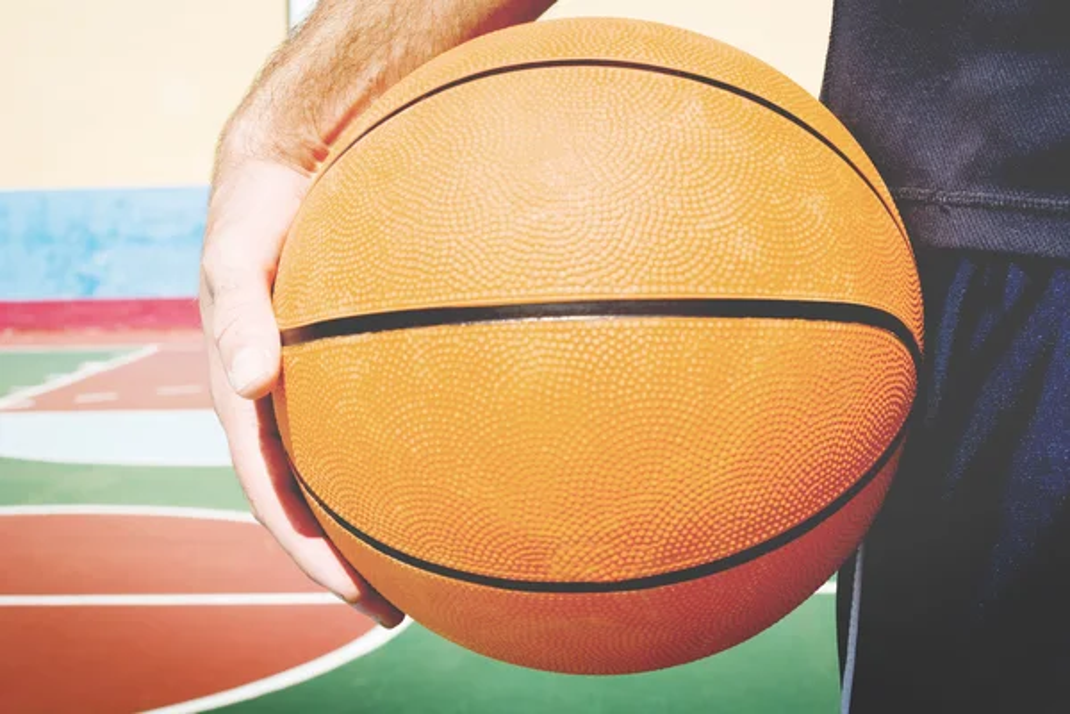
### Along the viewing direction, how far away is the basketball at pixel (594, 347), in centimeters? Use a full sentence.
In camera coordinates, the basketball at pixel (594, 347) has a depth of 51.7 centimeters.

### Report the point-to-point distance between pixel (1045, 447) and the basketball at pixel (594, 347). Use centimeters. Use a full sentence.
The estimated distance from the basketball at pixel (594, 347) to pixel (1045, 447) is 17.9 centimeters.

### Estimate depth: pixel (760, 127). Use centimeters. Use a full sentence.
The depth of pixel (760, 127) is 55.9 centimeters.

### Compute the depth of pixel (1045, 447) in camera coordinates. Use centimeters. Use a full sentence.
As far as I can tell, pixel (1045, 447) is 55.1 centimeters from the camera.

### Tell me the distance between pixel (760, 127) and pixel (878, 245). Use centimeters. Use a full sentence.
A string stretched from pixel (760, 127) to pixel (878, 245) would measure 6.4 centimeters.

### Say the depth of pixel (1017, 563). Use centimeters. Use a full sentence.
From the lens, pixel (1017, 563) is about 55.9 centimeters away.

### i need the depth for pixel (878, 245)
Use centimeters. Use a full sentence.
Pixel (878, 245) is at a depth of 56.0 centimeters.

